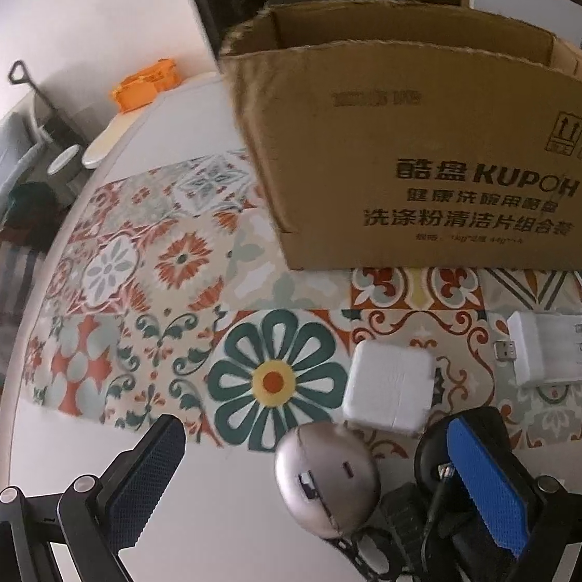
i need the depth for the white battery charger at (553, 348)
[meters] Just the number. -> 0.167
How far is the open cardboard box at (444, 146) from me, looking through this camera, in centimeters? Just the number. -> 11.1
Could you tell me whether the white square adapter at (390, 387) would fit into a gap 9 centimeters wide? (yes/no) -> Yes
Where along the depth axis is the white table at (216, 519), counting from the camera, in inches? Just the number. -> 6.3
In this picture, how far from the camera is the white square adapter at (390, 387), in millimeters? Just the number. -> 152
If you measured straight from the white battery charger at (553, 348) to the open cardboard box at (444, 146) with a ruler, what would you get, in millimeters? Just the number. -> 147
